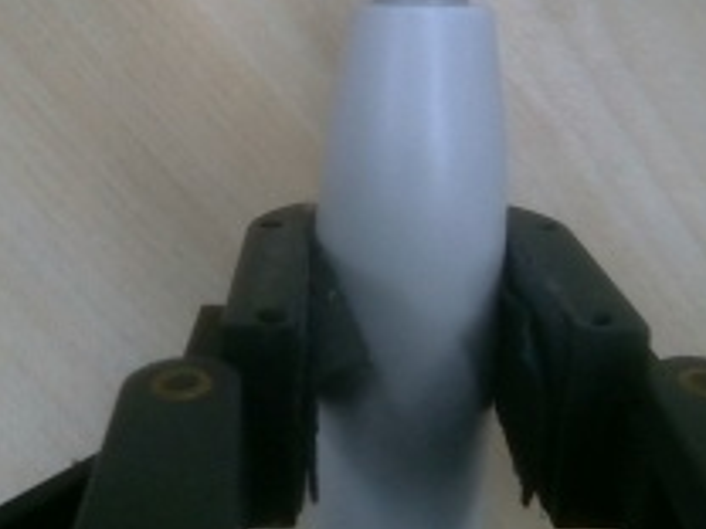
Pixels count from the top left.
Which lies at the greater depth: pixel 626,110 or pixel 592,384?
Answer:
pixel 626,110
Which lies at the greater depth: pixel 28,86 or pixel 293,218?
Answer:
pixel 28,86
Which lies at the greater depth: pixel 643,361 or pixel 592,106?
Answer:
pixel 592,106
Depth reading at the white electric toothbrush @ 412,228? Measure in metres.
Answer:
around 0.079 metres
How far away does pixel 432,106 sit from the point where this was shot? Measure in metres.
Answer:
around 0.076 metres
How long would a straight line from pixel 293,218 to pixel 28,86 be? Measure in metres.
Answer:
around 0.062 metres
